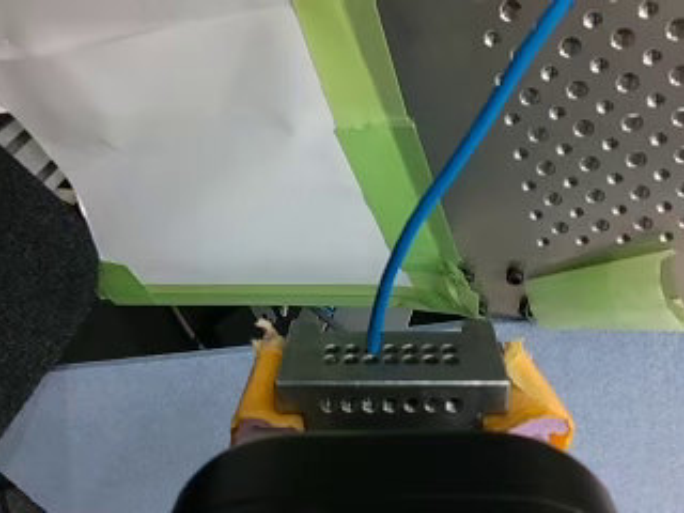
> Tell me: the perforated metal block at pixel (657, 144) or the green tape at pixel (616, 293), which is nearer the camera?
perforated metal block
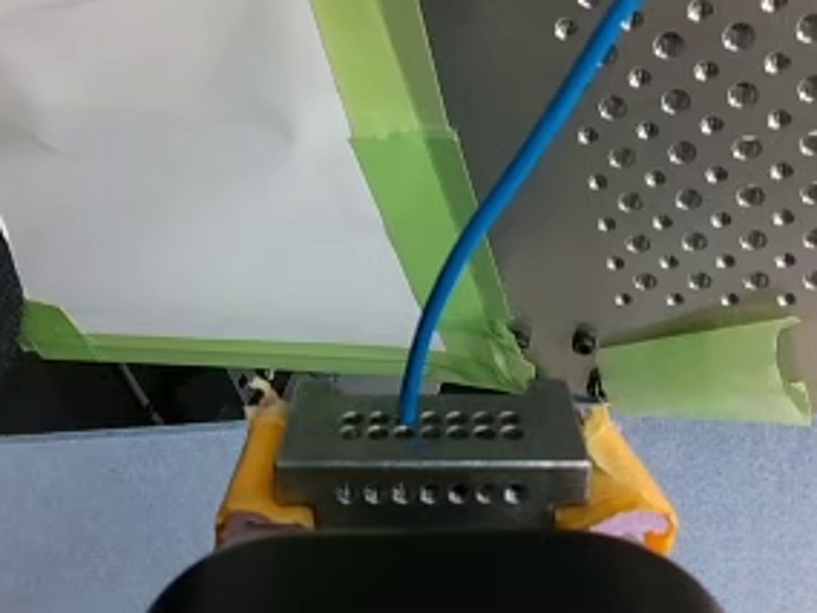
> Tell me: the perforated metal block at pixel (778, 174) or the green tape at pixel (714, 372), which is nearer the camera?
perforated metal block
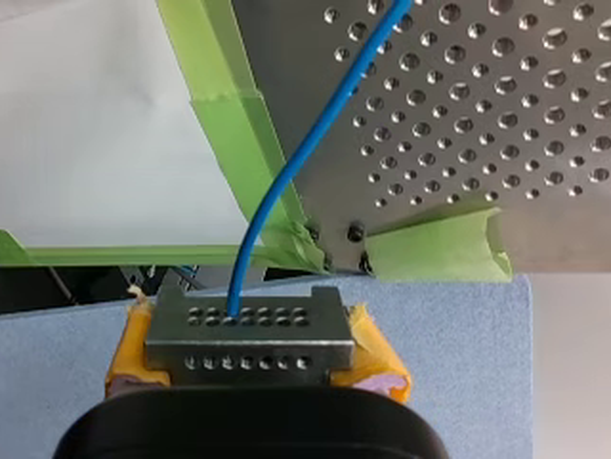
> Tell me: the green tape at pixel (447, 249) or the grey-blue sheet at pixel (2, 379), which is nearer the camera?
green tape
